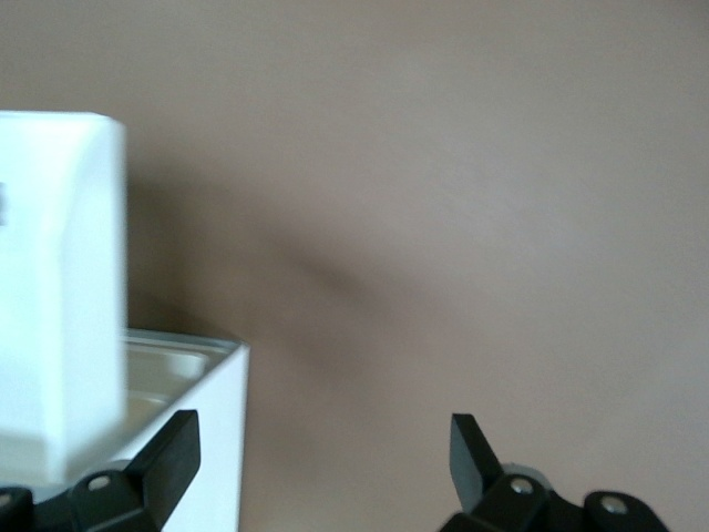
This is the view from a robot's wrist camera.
### Estimate the true distance between the surface at (103, 432) and the surface at (554, 419). Measure in centimetres. No need to be exact.
roughly 44 centimetres

### Distance of the cabinet wall at (55, 288) from the lens? Measure in centimetres. No need to be exact.
It's about 28 centimetres away.

### Which is more close to camera, the surface at (614, 89) or the surface at (103, 432)?
Should be the surface at (103, 432).

